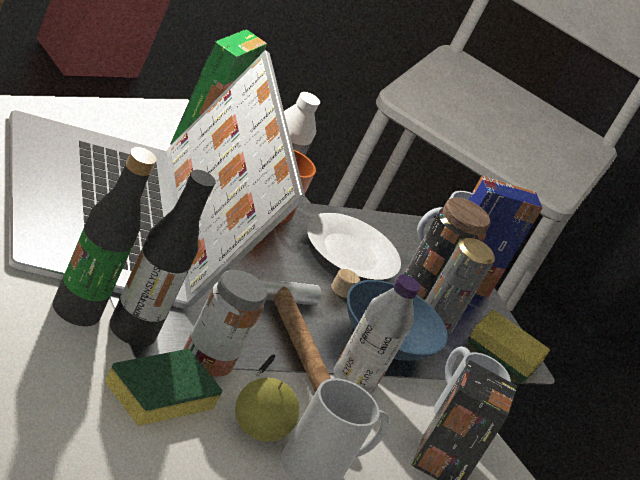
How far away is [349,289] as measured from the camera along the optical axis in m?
2.10

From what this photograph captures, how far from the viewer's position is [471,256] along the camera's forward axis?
2.12 metres

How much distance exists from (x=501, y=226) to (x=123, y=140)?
0.54 meters

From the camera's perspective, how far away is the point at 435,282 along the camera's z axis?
219.9 cm

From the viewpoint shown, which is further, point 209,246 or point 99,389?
point 209,246

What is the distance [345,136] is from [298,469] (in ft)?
7.10

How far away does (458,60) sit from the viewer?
3.38 metres

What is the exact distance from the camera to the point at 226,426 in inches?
72.82

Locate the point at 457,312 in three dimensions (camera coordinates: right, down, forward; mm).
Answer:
(185, 98, 2165)

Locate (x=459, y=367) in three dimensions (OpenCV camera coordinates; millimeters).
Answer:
(175, 159, 2009)

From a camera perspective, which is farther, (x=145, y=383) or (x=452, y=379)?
(x=452, y=379)

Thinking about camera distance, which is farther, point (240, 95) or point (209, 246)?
point (240, 95)

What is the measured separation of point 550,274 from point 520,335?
1.52m

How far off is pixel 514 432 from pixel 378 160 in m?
0.92

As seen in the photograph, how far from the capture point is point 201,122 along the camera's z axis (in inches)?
86.92

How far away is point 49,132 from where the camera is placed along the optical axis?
2.16 metres

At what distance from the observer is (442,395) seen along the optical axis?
2.03 m
